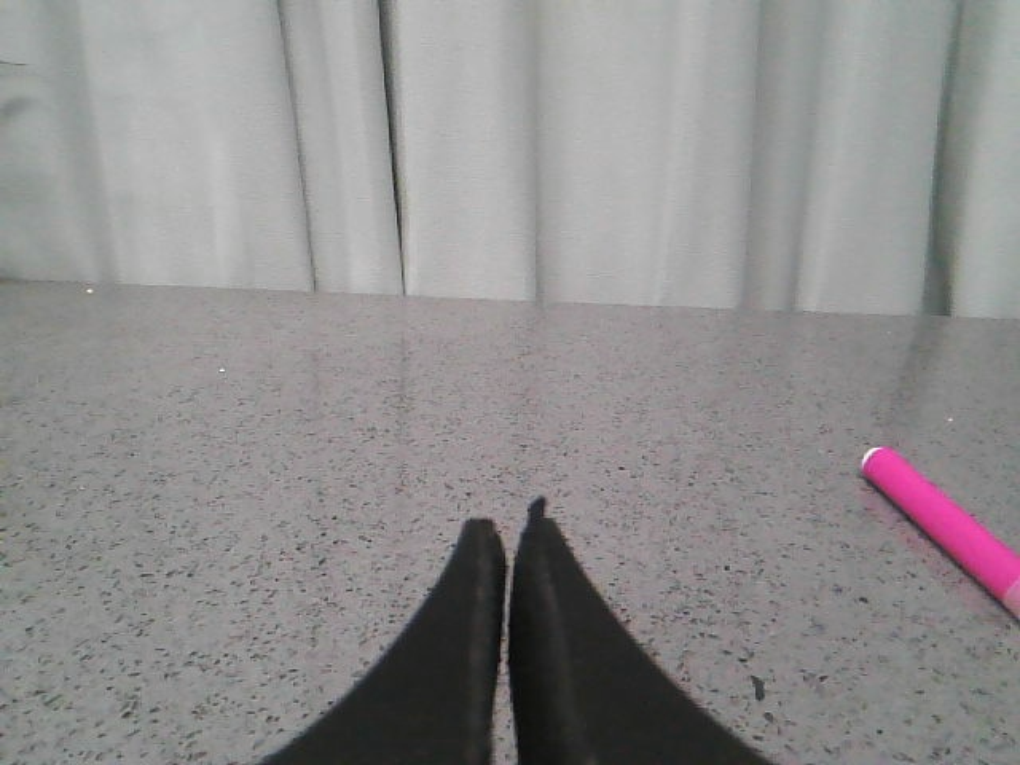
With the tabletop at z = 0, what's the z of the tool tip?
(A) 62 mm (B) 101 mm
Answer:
B
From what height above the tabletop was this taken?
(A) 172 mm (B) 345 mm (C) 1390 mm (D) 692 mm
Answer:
A
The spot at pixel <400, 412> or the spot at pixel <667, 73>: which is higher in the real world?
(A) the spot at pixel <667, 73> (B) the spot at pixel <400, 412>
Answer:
A
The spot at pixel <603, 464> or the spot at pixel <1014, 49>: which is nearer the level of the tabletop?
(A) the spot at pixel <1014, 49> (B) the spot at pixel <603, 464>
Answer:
B
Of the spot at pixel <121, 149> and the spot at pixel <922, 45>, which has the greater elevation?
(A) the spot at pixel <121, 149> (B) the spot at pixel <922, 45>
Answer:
B
